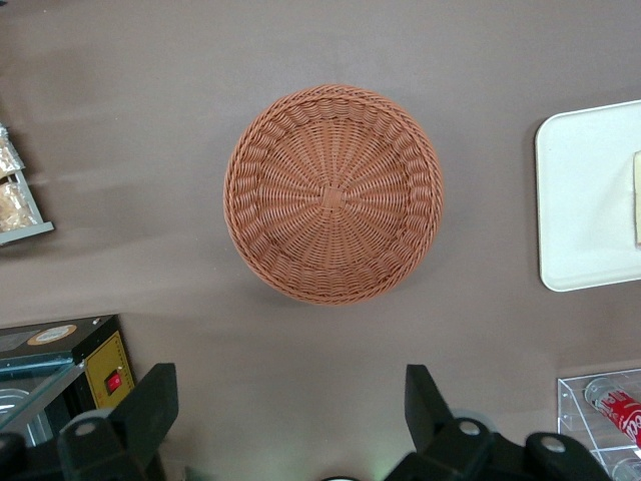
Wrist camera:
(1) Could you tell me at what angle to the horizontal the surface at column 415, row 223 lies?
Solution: 57 degrees
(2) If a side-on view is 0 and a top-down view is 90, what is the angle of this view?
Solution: 77 degrees
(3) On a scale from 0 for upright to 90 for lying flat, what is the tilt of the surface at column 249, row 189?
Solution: 35 degrees
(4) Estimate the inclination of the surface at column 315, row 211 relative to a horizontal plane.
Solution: 1 degree
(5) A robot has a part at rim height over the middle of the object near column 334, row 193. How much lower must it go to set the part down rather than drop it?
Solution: 4.7cm
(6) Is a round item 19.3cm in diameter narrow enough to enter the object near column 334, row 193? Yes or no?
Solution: Yes
